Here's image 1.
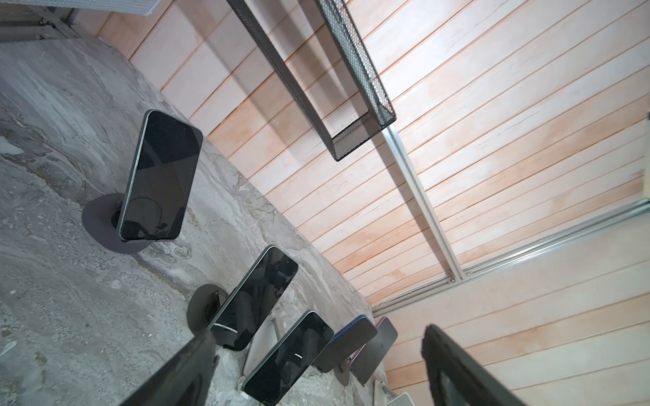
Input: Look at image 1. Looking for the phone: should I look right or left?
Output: Left
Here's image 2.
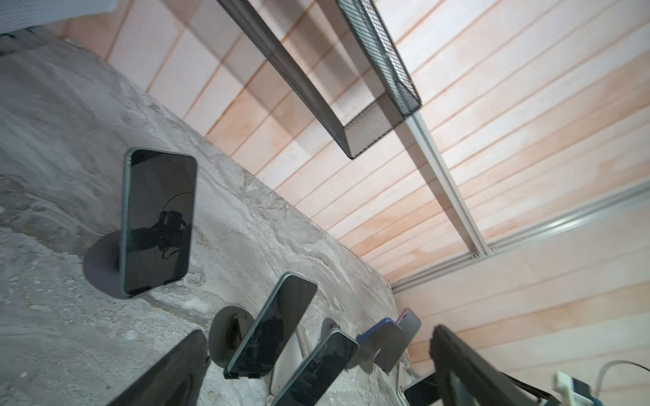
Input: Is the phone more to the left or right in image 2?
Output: Left
